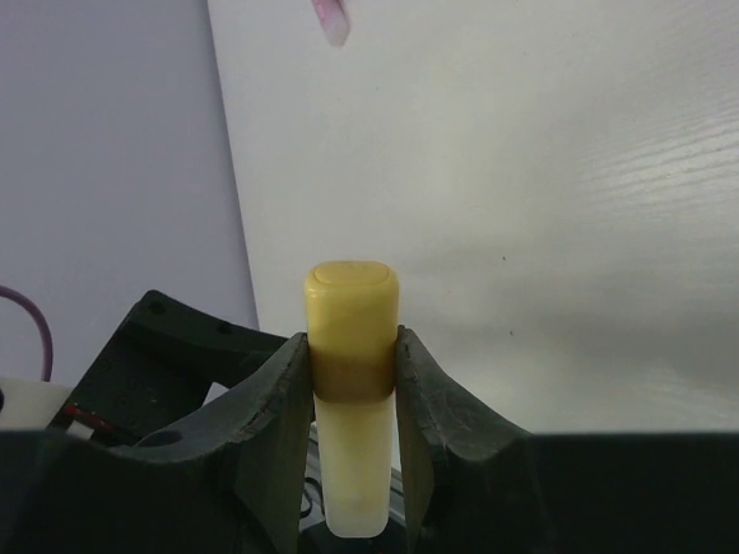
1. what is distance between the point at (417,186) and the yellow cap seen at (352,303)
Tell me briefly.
Around 9.6 in, point to point.
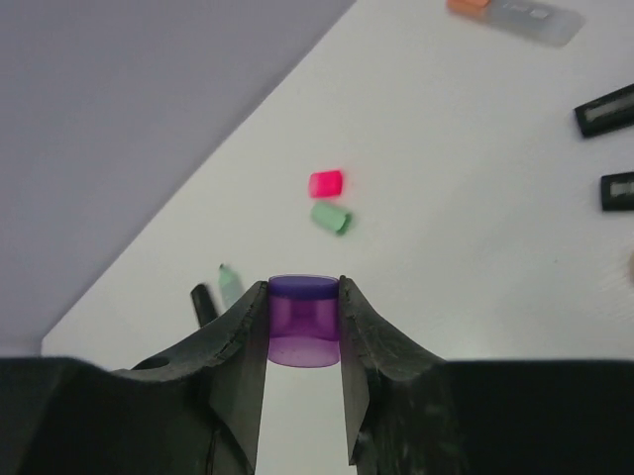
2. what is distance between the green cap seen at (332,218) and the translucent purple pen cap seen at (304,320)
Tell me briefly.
Around 9.3 in, point to point.
